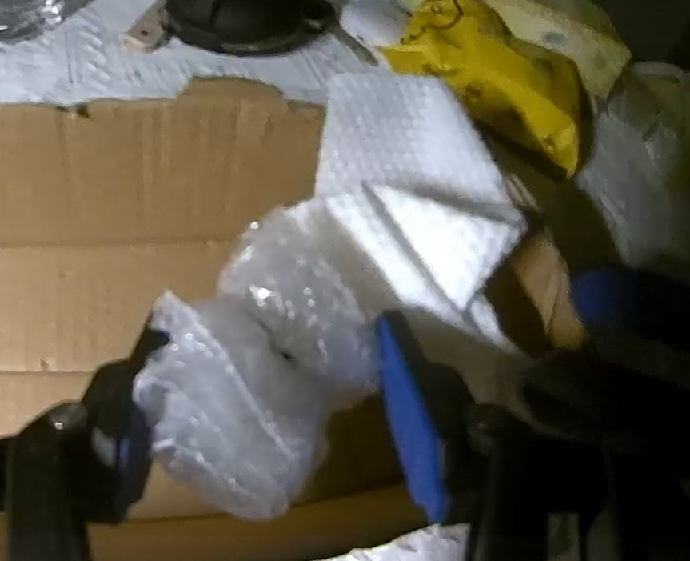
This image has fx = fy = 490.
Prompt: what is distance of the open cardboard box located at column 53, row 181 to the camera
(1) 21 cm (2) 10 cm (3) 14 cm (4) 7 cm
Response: 3

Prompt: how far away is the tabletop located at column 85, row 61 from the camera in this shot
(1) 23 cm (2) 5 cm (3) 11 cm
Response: 1

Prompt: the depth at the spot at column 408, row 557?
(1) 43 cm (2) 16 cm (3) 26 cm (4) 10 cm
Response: 2

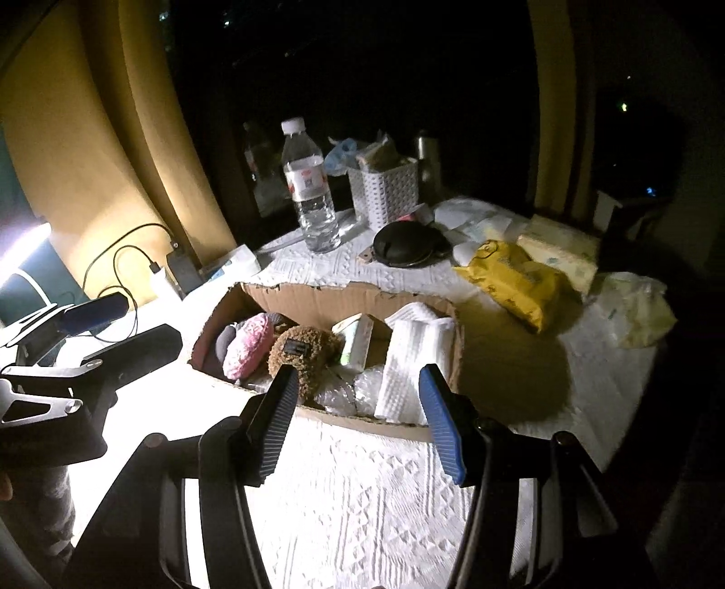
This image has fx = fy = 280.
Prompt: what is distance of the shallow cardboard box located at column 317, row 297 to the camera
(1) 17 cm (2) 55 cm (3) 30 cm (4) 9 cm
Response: 3

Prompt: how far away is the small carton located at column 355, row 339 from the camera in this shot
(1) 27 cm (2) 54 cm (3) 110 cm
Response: 1

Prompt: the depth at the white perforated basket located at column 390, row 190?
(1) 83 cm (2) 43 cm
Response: 2

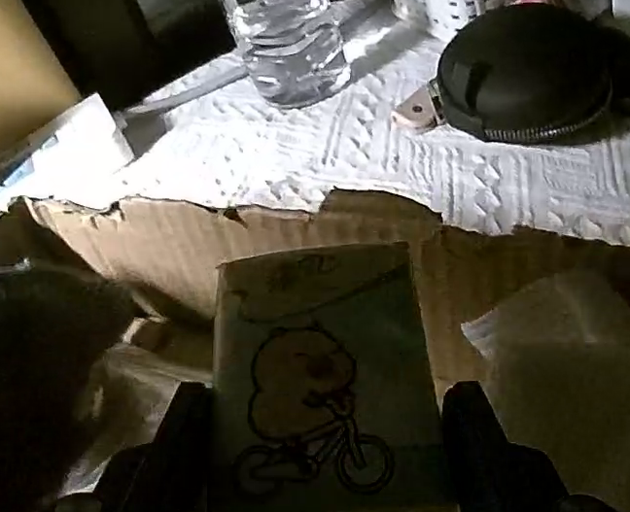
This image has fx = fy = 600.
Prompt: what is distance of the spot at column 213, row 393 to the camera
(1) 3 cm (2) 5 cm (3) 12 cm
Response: 3

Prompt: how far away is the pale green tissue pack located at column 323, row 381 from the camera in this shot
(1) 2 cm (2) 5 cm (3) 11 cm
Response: 3

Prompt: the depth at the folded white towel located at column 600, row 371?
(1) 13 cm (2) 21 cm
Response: 1

